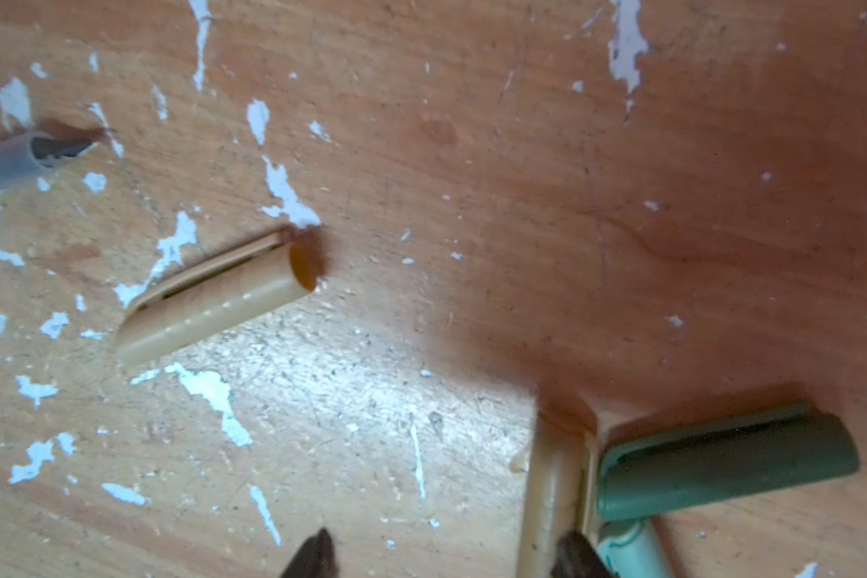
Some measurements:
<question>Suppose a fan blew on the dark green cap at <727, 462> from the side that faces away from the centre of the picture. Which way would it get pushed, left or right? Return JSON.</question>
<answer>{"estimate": "left"}</answer>
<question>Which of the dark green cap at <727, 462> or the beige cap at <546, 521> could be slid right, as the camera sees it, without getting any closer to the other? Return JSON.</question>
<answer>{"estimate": "the dark green cap"}</answer>
